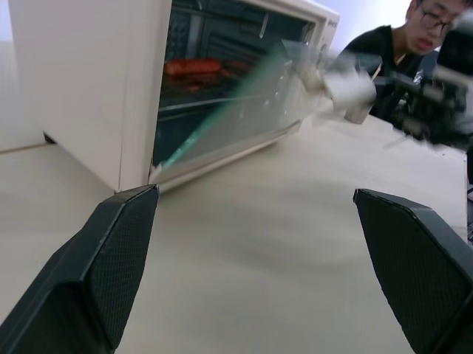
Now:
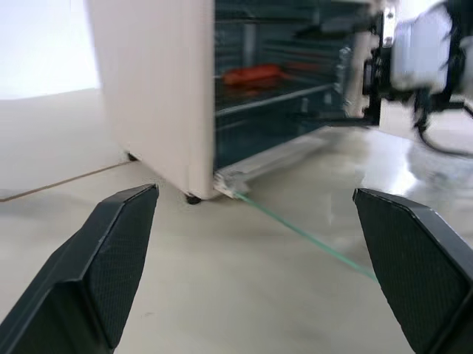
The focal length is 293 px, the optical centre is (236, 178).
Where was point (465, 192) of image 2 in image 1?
hidden
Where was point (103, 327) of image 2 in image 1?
on the gripper
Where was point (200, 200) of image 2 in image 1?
hidden
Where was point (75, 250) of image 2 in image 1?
on the gripper
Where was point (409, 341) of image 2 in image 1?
on the gripper
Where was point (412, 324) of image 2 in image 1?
on the gripper
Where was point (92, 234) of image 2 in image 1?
on the gripper
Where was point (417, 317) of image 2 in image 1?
on the gripper
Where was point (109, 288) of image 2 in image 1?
on the gripper
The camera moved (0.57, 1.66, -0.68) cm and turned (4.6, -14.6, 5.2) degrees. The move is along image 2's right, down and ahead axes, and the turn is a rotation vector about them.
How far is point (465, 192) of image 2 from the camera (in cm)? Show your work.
Same point in image 1: hidden, so can't triangulate
Depth ≈ 29.0 cm
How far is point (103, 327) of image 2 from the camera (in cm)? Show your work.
Same point in image 1: it moves with the camera, so can't triangulate
Depth ≈ 6.3 cm
